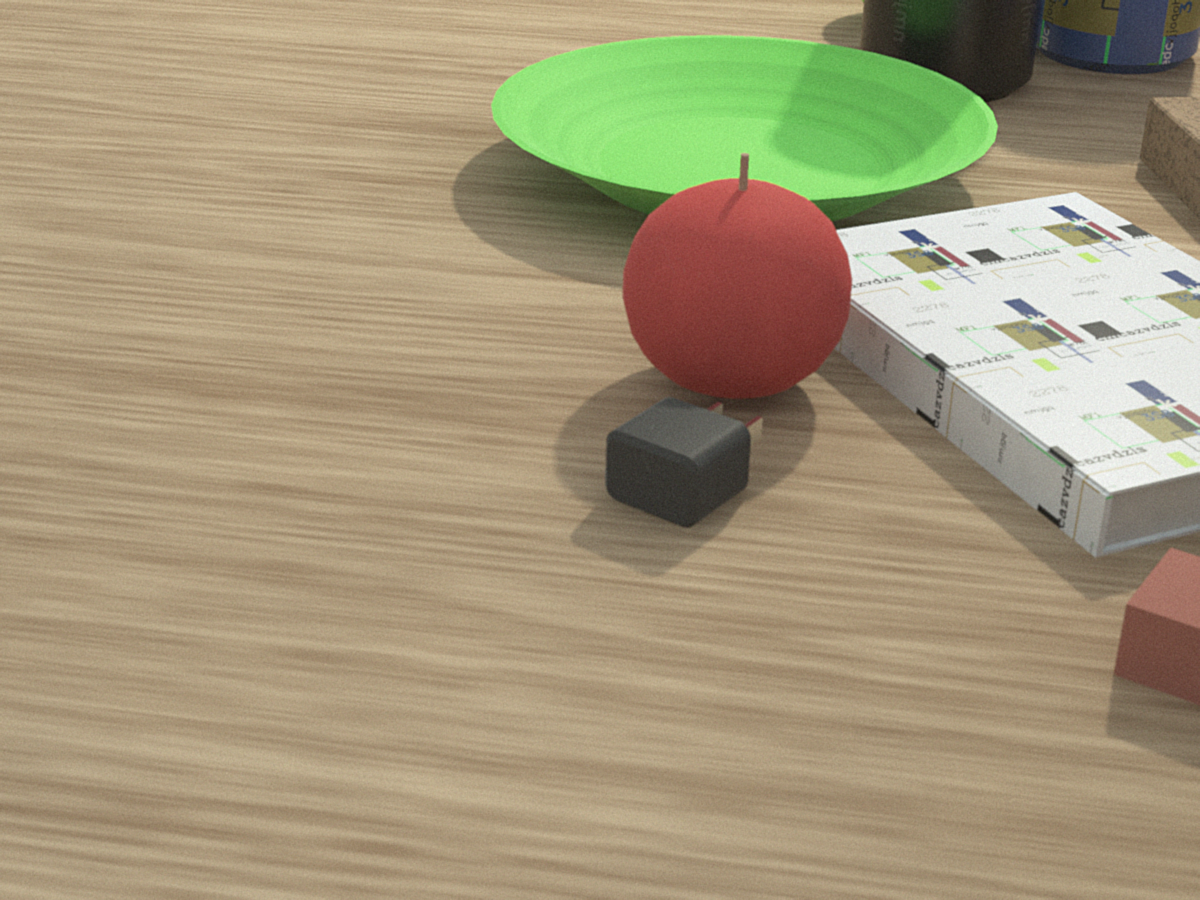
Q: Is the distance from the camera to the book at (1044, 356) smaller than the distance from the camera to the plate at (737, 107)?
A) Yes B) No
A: A
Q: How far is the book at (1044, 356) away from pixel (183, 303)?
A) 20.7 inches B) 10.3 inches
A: B
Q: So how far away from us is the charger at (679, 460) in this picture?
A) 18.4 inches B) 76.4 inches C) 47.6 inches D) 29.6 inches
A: A
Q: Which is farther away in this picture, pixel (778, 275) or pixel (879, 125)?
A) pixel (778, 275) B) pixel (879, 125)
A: B
